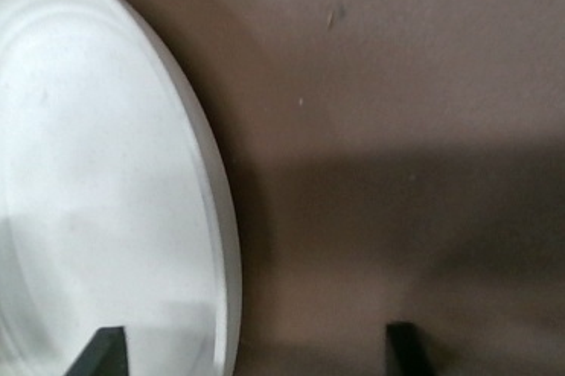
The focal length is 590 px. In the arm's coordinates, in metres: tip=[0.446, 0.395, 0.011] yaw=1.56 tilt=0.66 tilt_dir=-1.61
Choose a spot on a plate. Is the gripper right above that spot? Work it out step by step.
Plate: pixel (66, 178)
Where the gripper would land: (293, 328)
Offset right in the picture ≈ -0.105 m
Offset up in the picture ≈ 0.036 m
Picture right, in the arm's axes = (cos(yaw), sin(yaw)) = (cos(1.56), sin(1.56)) = (0.011, 1.000)
Picture up, in the arm's axes = (-sin(yaw), cos(yaw)) = (-1.000, 0.011)
Move = offset right × picture right + offset up × picture up = -0.105 × (0.011, 1.000) + 0.036 × (-1.000, 0.011) = (-0.037, -0.105) m
Target = tip + move = (0.446, 0.395) + (-0.037, -0.105) = (0.409, 0.290) m
Distance to move = √((-0.037)² + (-0.105)²) = 0.111 m
Lined up (within 0.02 m)? 0.111 ≥ 0.02, so no
